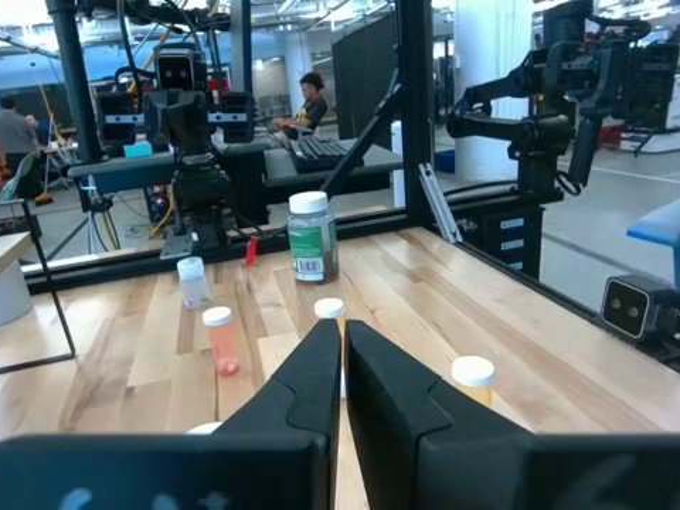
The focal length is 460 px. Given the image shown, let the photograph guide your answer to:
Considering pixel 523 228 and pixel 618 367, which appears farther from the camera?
pixel 523 228

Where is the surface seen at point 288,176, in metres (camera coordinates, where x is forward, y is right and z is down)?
(1.114, -0.128, -0.191)

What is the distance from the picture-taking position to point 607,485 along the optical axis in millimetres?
38

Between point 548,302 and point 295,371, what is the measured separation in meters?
0.506

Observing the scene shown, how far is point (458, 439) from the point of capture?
0.056 metres

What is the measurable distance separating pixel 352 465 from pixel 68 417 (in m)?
0.266

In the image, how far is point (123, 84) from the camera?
21.53 inches

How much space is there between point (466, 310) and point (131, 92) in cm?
47.5

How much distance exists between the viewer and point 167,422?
1.252 feet

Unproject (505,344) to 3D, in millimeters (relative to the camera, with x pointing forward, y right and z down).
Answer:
(455, 157, 87)

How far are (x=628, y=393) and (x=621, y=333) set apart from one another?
85 millimetres

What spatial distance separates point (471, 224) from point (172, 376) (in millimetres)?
620

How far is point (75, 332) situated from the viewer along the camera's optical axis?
0.540 metres

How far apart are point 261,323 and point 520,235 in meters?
0.603

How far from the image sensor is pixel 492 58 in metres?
3.641

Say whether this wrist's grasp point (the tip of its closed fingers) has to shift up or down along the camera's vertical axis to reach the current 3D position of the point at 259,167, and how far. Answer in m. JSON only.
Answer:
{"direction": "up", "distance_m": 0.217}

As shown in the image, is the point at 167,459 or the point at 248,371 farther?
the point at 248,371

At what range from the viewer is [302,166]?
1.160 meters

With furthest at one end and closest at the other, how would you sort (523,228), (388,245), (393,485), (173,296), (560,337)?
(523,228), (388,245), (173,296), (560,337), (393,485)

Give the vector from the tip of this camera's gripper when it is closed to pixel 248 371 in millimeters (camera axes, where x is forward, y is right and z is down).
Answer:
(333, -90, 94)

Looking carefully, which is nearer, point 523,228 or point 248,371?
point 248,371

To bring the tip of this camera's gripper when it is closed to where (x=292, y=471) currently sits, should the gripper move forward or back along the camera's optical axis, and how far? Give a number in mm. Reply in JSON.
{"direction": "back", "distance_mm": 75}

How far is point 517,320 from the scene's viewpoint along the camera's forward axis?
494 millimetres

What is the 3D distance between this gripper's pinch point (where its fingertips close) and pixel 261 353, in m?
0.379

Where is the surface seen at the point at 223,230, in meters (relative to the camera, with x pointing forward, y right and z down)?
(0.748, -0.194, -0.041)

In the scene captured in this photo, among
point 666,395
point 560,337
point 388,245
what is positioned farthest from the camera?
point 388,245

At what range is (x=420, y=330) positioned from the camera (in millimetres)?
489
